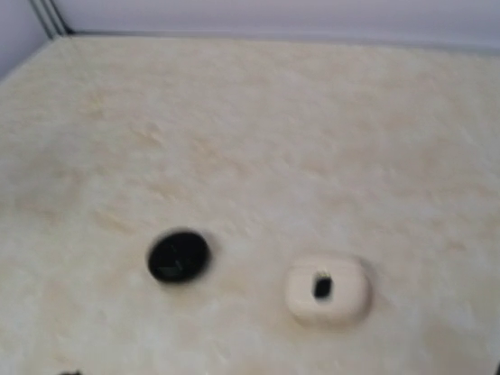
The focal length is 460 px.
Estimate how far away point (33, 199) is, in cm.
46.4
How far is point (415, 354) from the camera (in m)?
0.264
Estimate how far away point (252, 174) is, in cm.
41.7
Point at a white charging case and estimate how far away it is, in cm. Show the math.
Position in the image: (328, 288)
Endpoints: (285, 289), (370, 289)
Span in pixels = 370 - 285 = 85 px
Actual span ~ 5.6 cm
Depth = focal length * actual span / span in pixels = 460 * 5.6 / 85 = 30.3 cm
